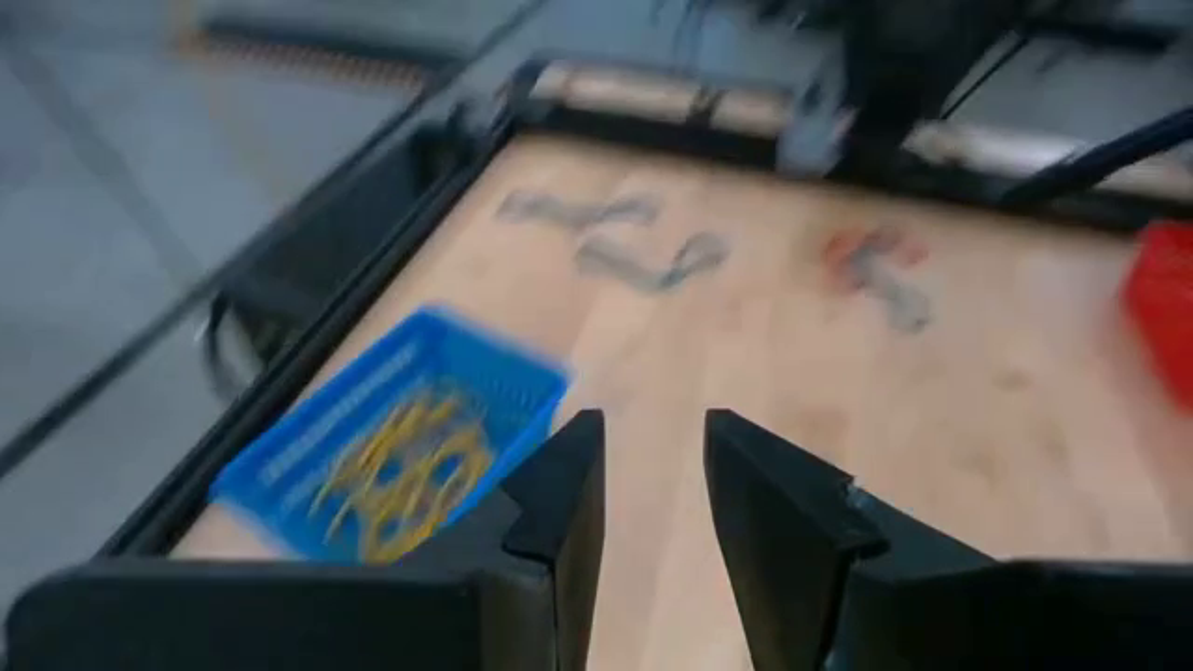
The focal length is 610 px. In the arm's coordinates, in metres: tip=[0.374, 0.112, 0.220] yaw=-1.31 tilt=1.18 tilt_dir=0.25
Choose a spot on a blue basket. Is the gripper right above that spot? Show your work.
Blue basket: at (437, 347)
Going straight down, the gripper lands: below the image
Gap right in the image: about -0.110 m
Gap up in the image: about 0.211 m
Image right, in the arm's axes = (cos(yaw), sin(yaw)) = (cos(-1.31), sin(-1.31)) = (0.258, -0.966)
Image up, in the arm's axes = (-sin(yaw), cos(yaw)) = (0.966, 0.258)
Move = gap right * image right + gap up * image up = -0.110 * (0.258, -0.966) + 0.211 * (0.966, 0.258) = (0.175, 0.161) m
Goal = tip + move = (0.374, 0.112) + (0.175, 0.161) = (0.549, 0.273) m
Length of the move = sqrt(0.175^2 + 0.161^2) = 0.238 m
Lined up (within 0.02 m)? 0.238 >= 0.02, so no
